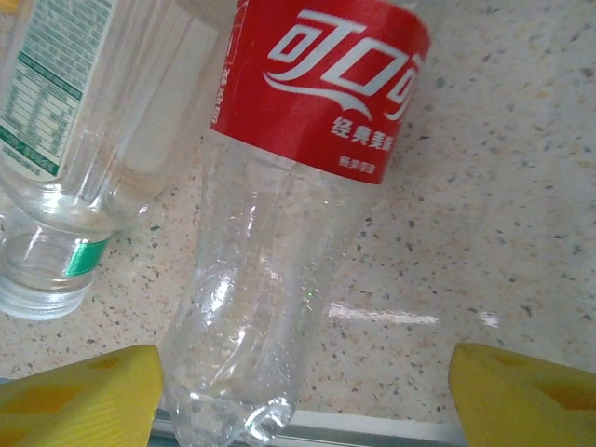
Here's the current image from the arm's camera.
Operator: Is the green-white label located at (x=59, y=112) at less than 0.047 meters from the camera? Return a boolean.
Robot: false
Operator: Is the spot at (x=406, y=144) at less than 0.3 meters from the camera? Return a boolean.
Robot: true
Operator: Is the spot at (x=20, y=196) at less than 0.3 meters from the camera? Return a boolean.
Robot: true
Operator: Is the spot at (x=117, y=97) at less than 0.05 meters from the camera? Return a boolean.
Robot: false
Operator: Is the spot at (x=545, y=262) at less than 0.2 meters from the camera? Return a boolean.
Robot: true
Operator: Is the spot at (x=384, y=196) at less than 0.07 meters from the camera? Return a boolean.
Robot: false
